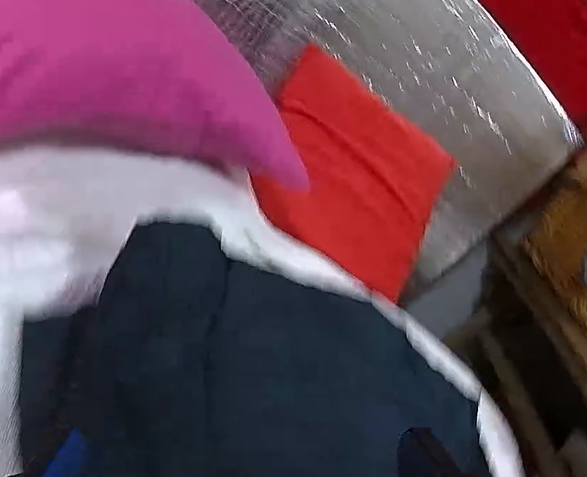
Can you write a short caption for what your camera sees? A blurry view of dark fabric on a white surface, with other brightly coloured soft items and a shiny silver surface nearby.
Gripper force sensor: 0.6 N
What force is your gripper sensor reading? 0.6 N
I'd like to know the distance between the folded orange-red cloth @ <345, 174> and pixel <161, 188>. The distance is about 17.1 inches.
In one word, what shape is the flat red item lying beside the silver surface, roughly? Rectangular
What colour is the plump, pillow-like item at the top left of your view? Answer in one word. Magenta
